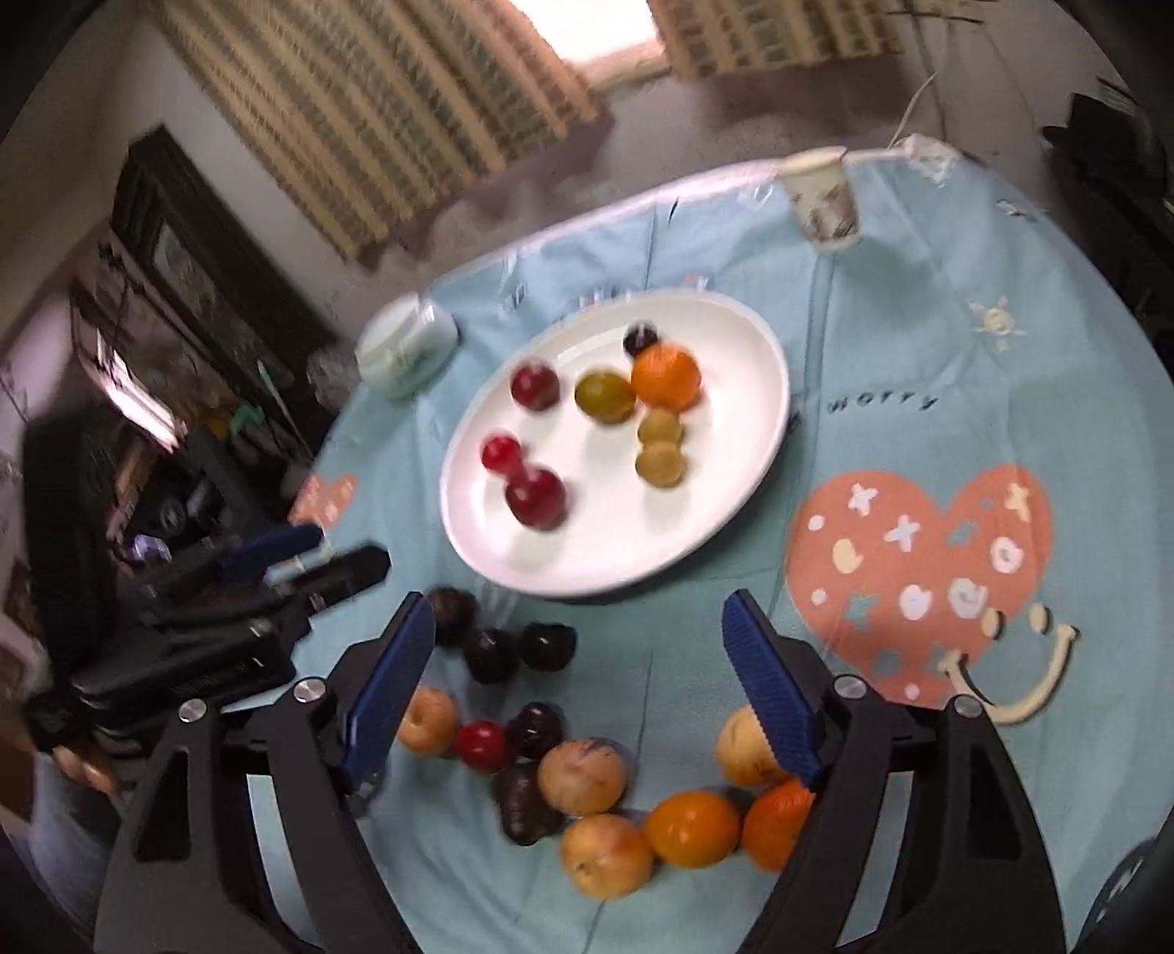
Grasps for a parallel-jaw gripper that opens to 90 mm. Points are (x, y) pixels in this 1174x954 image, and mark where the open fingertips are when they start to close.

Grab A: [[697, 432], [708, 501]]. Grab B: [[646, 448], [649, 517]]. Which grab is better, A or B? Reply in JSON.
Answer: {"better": "B", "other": "slips"}

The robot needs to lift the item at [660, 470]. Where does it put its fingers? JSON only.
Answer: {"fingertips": [[630, 488], [701, 462]]}

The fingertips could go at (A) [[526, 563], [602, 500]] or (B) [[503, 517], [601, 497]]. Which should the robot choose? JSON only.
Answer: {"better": "B", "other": "slips"}

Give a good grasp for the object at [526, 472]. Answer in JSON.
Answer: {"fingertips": [[519, 542], [579, 476]]}

